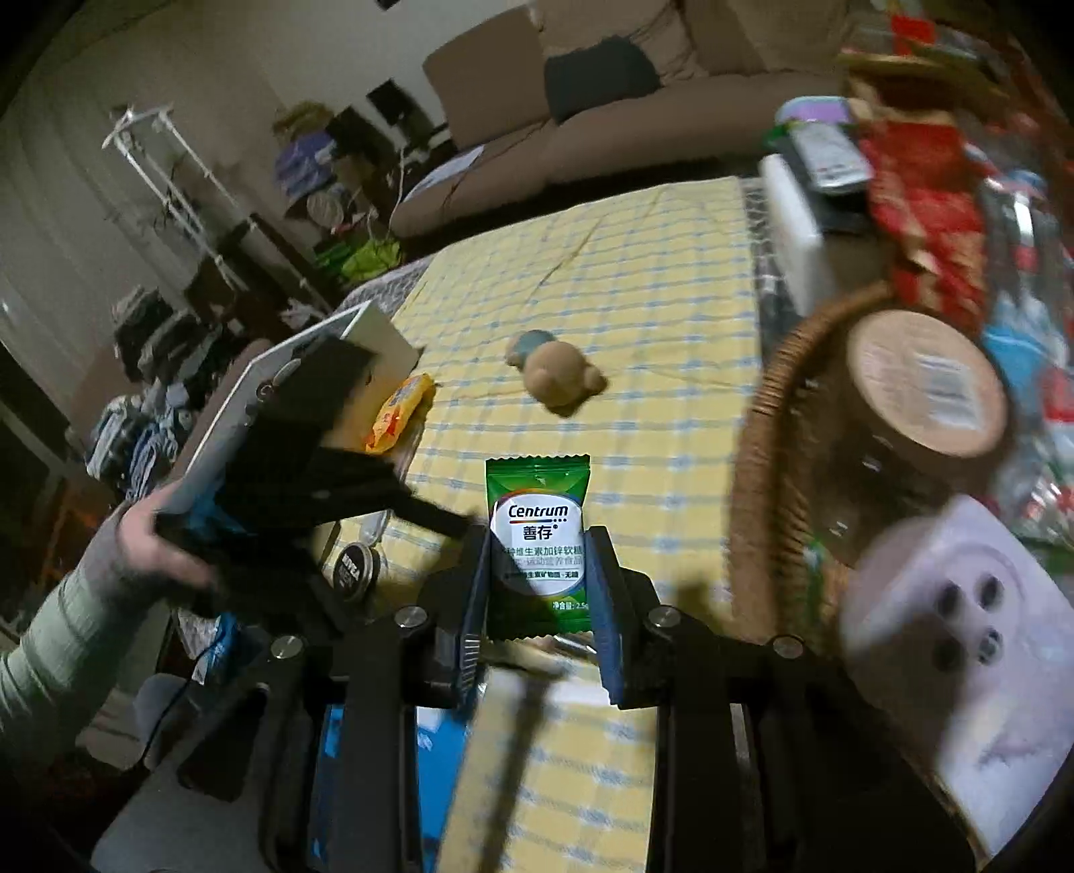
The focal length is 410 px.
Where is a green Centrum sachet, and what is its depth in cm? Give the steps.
Position in the image: (535, 495)
Opposite edges: (538, 456), (538, 635)
Size in the image = 635 - 456 = 179 px
Actual size ~ 5.3 cm
Distance = focal length * actual size / size in the image = 410 * 5.3 / 179 = 12.1 cm
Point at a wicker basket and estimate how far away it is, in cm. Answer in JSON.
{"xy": [799, 610], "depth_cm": 15.3}
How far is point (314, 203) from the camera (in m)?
1.649
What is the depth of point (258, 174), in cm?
143.2
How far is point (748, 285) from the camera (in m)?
0.321
